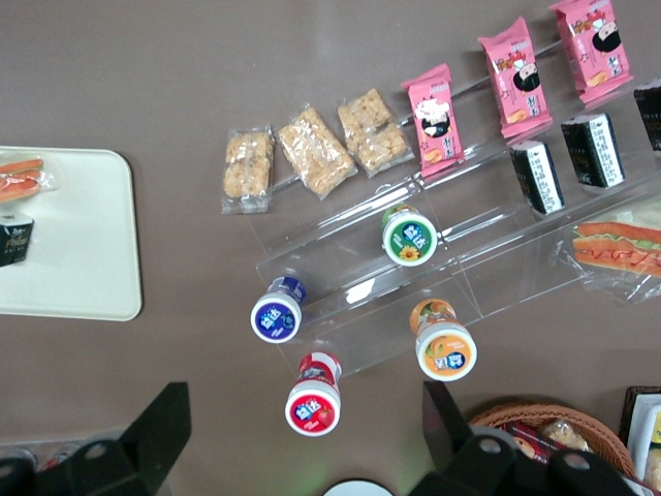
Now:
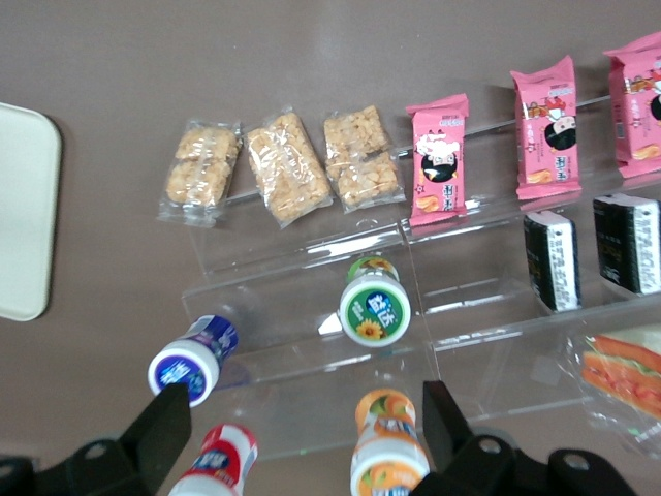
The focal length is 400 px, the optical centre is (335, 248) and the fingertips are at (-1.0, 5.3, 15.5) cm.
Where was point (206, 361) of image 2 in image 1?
[291, 303]
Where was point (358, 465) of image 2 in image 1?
[421, 343]
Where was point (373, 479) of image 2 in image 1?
[433, 351]
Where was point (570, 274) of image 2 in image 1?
[551, 183]
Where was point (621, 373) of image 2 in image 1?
[599, 246]
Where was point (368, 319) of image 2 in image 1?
[406, 245]
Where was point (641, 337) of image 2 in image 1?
[612, 217]
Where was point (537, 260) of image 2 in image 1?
[525, 179]
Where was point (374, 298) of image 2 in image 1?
[408, 228]
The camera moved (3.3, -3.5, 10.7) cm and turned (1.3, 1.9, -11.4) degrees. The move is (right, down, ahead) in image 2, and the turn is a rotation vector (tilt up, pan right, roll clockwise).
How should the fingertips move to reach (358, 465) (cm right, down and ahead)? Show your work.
In image 1: (421, 343)
Lens distortion: small
With the camera's turn undone = (421, 343) rotated by (-1.3, -1.9, 11.4) degrees = (386, 366)
Parallax in y = 366 − 465 = -99 px
Pixels from centre = 366 − 248 = 118 px
Depth = (focal length × move down − pixels from centre × move ahead) ÷ parallax = (400 × (-3.5) − 118 × 10.7) ÷ (-99) = (-1400 − 1262.6) ÷ (-99) = -2662.6 ÷ (-99) = 26.9 cm
Right of the camera ≈ 1.6 cm
Down from the camera ≈ 14.8 cm
From the fingertips = (right, down, depth) − fingertips = (1.6, 14.8, 26.9) − (-1.0, 5.3, 15.5) = (2.6, 9.5, 11.4) cm
Between the fingers? no
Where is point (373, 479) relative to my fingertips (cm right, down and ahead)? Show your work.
In image 1: (433, 351)
Lens distortion: small
With the camera's turn undone = (433, 351) rotated by (-1.3, -1.9, 11.4) degrees = (397, 376)
Parallax in y = 376 − 479 = -103 px
Pixels from centre = 376 − 248 = 128 px
Depth = (focal length × move down − pixels from centre × move ahead) ÷ parallax = (400 × (-3.5) − 128 × 10.7) ÷ (-103) = (-1400 − 1369.6) ÷ (-103) = -2769.6 ÷ (-103) = 26.9 cm
Right of the camera ≈ 2.6 cm
Down from the camera ≈ 15.8 cm
From the fingertips = (right, down, depth) − fingertips = (2.6, 15.8, 26.9) − (-1.0, 5.3, 15.5) = (3.6, 10.5, 11.4) cm
Between the fingers? no
